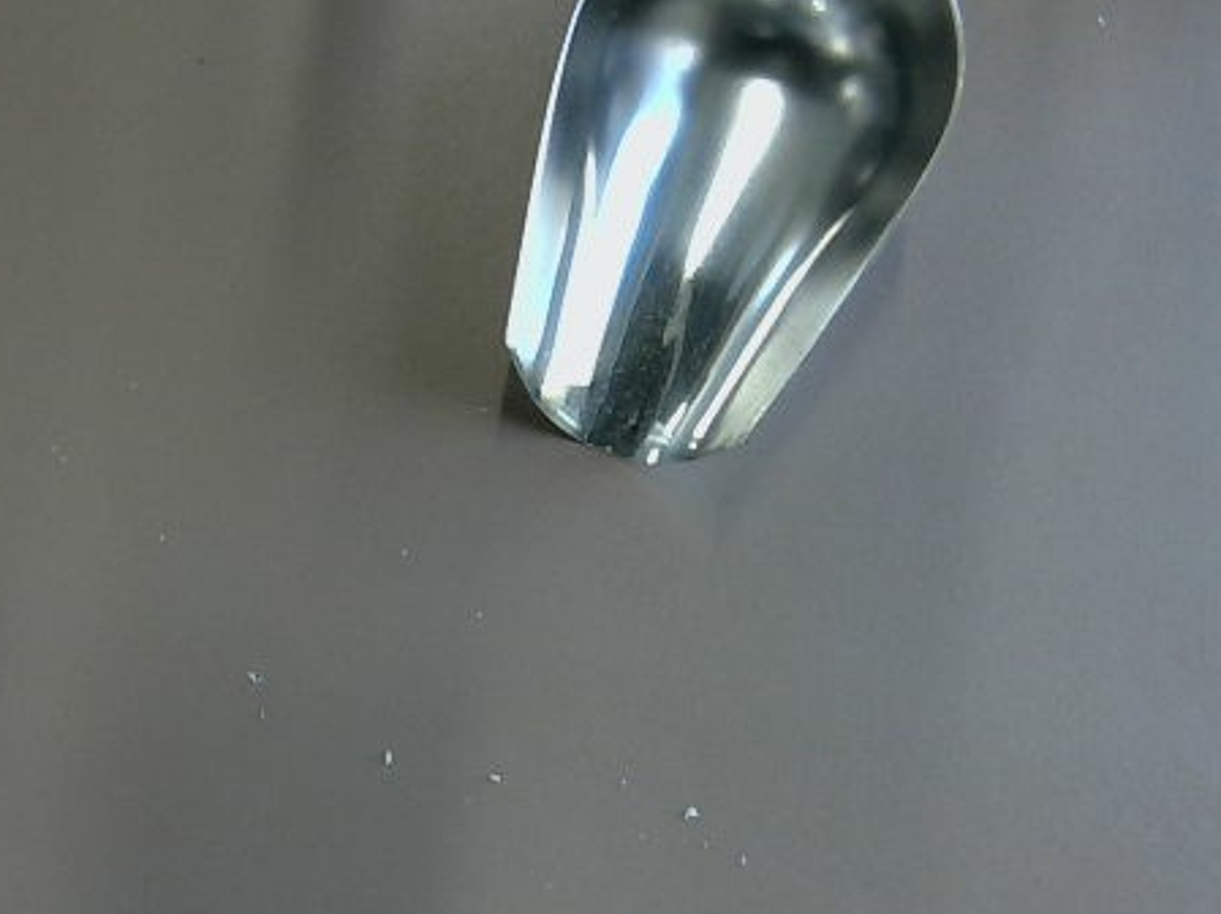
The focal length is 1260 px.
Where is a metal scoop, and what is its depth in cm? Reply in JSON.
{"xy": [760, 72], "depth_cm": 32.6}
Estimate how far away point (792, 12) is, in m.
0.322
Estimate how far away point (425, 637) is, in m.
0.338
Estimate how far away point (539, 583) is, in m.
0.338
